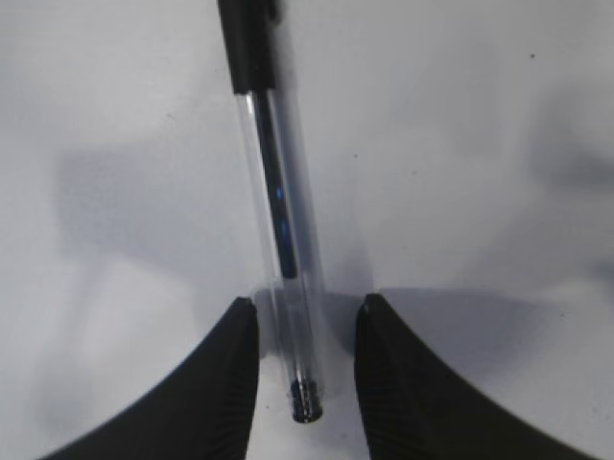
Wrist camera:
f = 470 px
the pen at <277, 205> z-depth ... 12 cm.
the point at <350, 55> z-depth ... 11 cm.
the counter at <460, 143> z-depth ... 11 cm.
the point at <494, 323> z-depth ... 12 cm.
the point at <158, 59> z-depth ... 12 cm.
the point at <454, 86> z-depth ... 11 cm.
